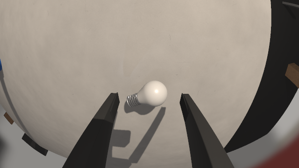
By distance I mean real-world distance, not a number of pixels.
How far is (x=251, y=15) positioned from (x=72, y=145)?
0.55 m

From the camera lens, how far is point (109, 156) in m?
0.30

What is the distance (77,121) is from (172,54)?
21.8cm

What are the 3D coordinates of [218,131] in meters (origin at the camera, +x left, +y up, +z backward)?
(-0.150, -0.103, -0.196)

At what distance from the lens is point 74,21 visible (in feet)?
0.28

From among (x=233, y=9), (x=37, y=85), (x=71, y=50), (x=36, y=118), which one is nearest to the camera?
(x=233, y=9)

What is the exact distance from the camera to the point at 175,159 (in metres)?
0.30

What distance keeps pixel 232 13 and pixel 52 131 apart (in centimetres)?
51.1

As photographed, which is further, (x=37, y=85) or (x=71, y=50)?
(x=37, y=85)

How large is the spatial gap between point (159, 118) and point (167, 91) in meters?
0.06

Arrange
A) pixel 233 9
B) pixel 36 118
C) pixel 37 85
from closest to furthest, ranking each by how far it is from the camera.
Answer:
pixel 233 9 < pixel 37 85 < pixel 36 118

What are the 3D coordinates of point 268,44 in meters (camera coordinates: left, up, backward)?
(-0.164, 0.055, -0.084)

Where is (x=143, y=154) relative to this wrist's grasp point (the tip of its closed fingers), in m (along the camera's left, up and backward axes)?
(0.017, -0.179, -0.158)

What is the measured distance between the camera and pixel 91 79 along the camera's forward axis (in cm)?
12.8

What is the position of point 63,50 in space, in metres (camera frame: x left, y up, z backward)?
(0.105, 0.040, -0.104)

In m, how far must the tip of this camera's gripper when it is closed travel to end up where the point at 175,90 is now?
0.04

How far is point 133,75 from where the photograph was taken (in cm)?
12.3

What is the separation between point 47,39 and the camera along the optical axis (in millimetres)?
93

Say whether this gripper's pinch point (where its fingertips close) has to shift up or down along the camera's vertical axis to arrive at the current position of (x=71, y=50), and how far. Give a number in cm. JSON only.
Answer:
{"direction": "up", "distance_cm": 5.2}

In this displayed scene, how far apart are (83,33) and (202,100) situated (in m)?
0.17

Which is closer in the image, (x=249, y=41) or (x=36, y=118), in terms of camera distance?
(x=249, y=41)

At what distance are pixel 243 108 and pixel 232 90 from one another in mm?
72

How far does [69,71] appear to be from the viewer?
12.1cm

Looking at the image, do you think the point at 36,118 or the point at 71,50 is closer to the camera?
the point at 71,50

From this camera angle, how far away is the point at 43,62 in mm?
112

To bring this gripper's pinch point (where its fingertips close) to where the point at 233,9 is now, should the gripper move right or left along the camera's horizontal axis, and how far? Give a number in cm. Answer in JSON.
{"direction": "right", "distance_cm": 8.5}

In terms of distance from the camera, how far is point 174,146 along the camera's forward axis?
229 mm
